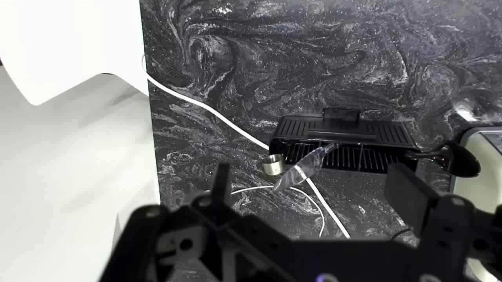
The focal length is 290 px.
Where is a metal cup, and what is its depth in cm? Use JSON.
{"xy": [273, 164], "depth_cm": 49.6}
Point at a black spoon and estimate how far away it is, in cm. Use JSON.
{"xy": [462, 159], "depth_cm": 43.1}
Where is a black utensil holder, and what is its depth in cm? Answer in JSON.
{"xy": [344, 129], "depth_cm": 54.1}
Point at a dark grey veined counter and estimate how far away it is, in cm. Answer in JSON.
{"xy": [274, 58], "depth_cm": 58.4}
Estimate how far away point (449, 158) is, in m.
0.45
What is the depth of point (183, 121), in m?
0.69
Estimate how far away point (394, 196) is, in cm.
15.0
